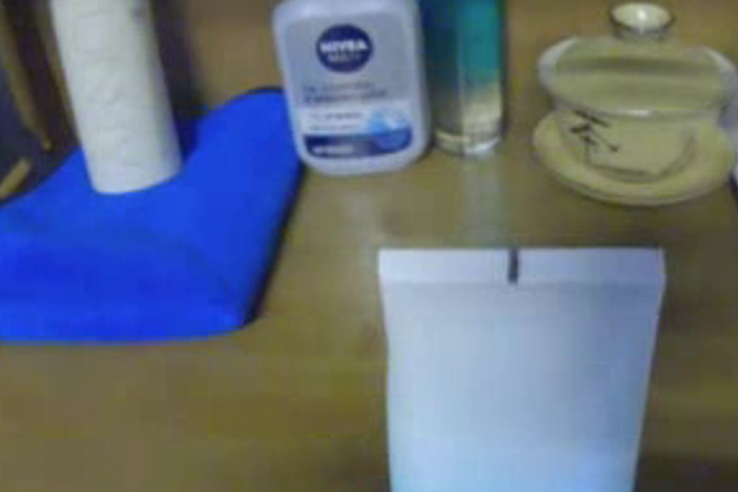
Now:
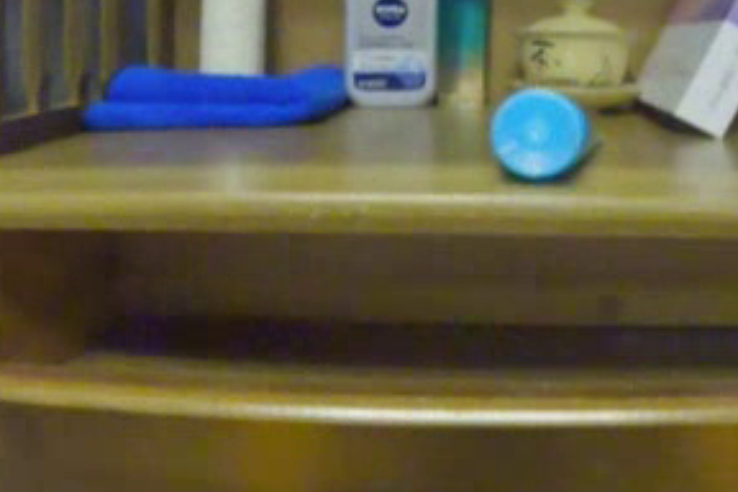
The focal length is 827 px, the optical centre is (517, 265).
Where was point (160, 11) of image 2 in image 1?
[10, 44]
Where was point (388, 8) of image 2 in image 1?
[340, 45]
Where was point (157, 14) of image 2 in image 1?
[7, 50]
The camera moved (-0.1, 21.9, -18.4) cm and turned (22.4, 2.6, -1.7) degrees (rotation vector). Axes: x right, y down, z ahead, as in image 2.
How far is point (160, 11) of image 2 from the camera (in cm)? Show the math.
Same point in image 1: (10, 44)
Lens distortion: too large to triangulate
Estimated depth: about 52.8 cm
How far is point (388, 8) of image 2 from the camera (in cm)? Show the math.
Same point in image 1: (340, 45)
Lens distortion: too large to triangulate
Estimated depth: about 51.0 cm
